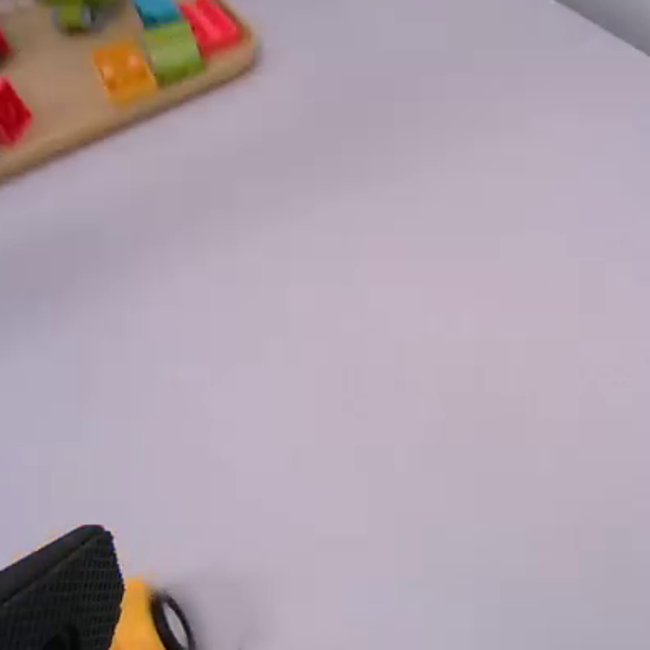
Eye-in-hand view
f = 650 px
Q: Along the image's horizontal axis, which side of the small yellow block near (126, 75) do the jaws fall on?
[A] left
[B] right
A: [B] right
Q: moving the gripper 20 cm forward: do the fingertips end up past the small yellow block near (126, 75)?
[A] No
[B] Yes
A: [A] No
